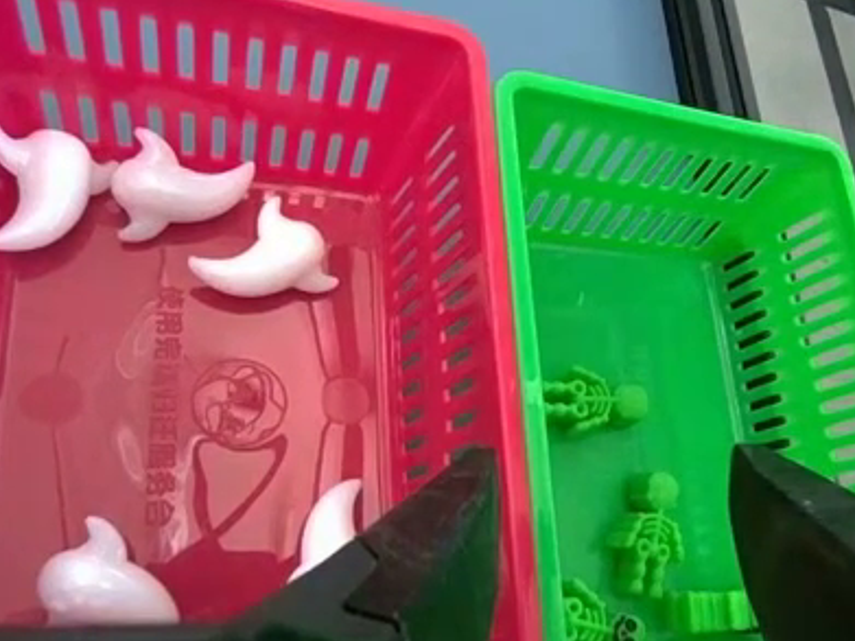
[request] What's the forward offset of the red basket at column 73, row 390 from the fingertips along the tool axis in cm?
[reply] 5.0
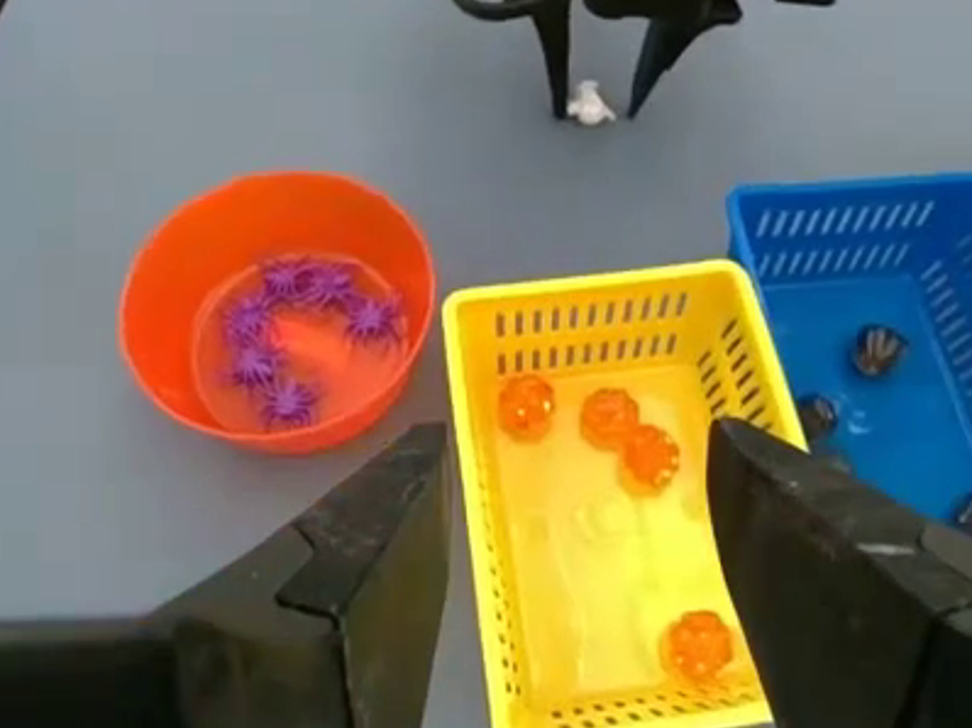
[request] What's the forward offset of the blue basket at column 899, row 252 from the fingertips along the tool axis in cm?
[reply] 24.3
